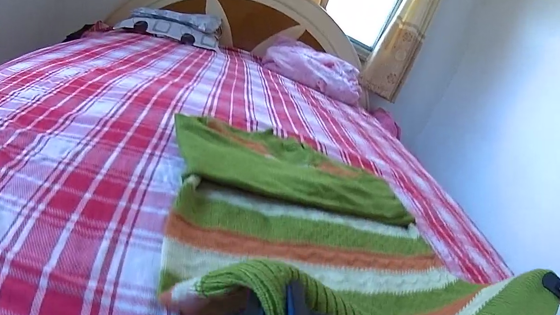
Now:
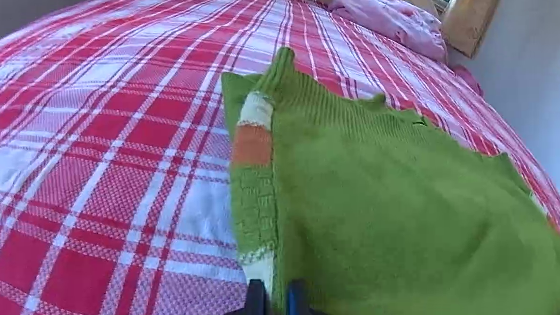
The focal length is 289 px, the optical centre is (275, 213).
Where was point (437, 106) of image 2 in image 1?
[326, 138]
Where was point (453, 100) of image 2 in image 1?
[346, 134]
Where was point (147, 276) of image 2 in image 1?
[140, 191]
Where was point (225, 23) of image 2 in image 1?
[175, 79]
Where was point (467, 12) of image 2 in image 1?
[388, 60]
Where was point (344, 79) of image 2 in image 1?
[250, 121]
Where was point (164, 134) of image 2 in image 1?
[144, 144]
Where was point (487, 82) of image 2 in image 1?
[405, 122]
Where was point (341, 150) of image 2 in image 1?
[232, 153]
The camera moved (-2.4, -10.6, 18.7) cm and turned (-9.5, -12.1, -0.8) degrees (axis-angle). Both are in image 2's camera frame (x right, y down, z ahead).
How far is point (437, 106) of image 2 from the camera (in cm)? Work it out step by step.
Same point in image 1: (326, 138)
Lens distortion: too large to triangulate
Depth: about 45.5 cm
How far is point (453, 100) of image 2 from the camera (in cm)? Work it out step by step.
Same point in image 1: (346, 134)
Lens distortion: too large to triangulate
Depth: about 55.1 cm
